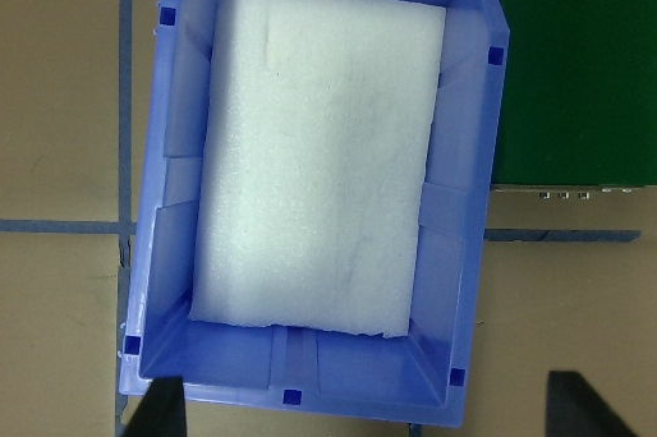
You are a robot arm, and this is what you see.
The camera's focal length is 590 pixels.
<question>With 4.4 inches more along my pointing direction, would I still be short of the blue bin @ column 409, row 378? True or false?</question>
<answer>True.</answer>
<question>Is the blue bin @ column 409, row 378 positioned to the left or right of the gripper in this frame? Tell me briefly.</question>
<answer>Going by the photo, right.</answer>
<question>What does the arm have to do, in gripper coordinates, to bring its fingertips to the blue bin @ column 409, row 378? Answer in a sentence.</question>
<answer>The gripper should go 1.9 inches right, 3.9 inches down and 8.5 inches forward.</answer>
